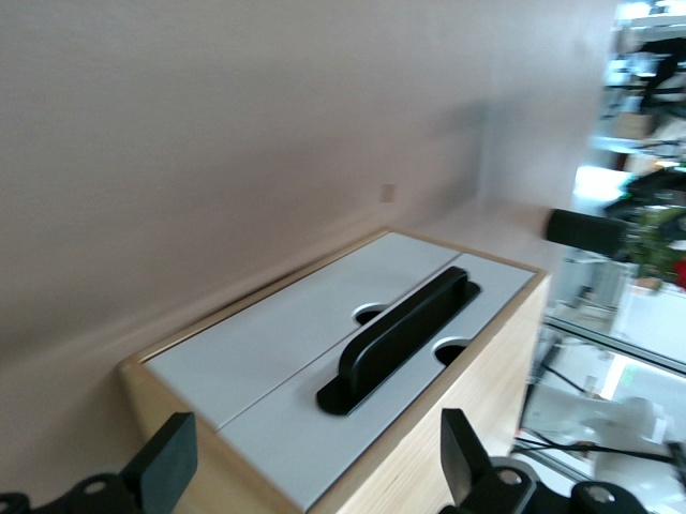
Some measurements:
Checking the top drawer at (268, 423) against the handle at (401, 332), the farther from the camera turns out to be the handle.
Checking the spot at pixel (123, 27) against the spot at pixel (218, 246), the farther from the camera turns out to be the spot at pixel (218, 246).
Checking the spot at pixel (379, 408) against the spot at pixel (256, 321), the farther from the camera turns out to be the spot at pixel (256, 321).
